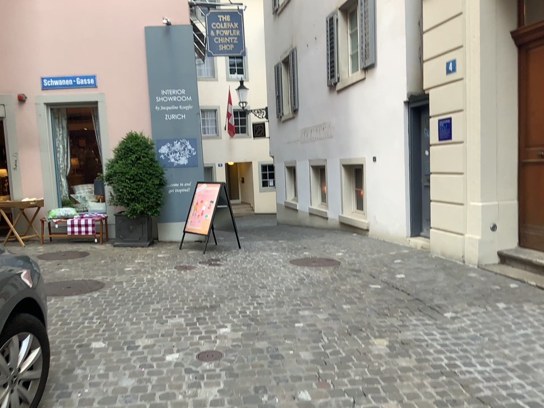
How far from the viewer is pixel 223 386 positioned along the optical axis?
2641mm

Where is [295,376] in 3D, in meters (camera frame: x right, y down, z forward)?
(0.17, 1.06, 2.78)

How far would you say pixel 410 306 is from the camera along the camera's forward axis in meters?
4.05

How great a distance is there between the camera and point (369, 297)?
14.1 feet

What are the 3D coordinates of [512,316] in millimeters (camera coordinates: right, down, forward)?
(2037, 936, 3764)

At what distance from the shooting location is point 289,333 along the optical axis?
11.2 feet

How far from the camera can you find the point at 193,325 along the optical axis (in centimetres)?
357

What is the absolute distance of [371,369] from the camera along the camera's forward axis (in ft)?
9.41

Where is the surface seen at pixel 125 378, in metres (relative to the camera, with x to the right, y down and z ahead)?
(-0.86, 1.05, 2.72)

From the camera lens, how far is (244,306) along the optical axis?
4.03 metres

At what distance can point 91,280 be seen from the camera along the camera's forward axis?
15.6ft

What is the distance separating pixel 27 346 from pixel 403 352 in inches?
91.5

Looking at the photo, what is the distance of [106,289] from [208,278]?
1050 mm

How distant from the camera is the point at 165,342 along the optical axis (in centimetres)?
324
